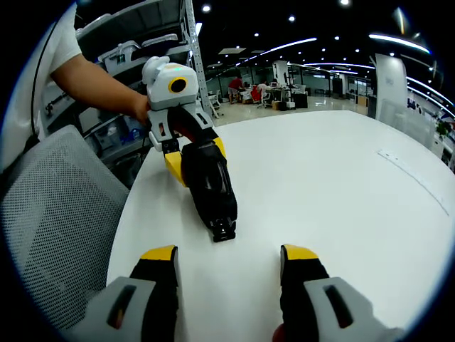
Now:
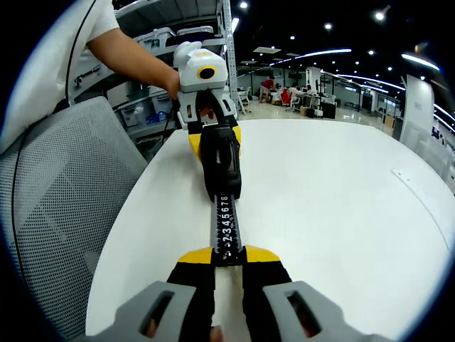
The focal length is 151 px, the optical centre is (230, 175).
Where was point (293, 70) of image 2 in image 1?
[259, 66]
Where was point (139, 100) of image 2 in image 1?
[111, 121]
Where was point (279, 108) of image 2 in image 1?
[250, 106]
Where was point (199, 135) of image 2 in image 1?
[178, 154]
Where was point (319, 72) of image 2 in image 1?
[286, 64]
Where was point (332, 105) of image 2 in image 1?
[303, 95]
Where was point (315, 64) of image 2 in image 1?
[281, 57]
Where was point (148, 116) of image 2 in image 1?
[122, 135]
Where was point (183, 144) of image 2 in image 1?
[162, 165]
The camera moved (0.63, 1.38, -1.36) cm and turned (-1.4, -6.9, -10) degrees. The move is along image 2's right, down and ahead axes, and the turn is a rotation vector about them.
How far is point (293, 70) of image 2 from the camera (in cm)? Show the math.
Same point in image 1: (259, 66)
Lens distortion: too large to triangulate
Depth ≈ 478.5 cm
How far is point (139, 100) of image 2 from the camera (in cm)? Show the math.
Same point in image 1: (111, 121)
Lens distortion: too large to triangulate
Depth ≈ 101.4 cm
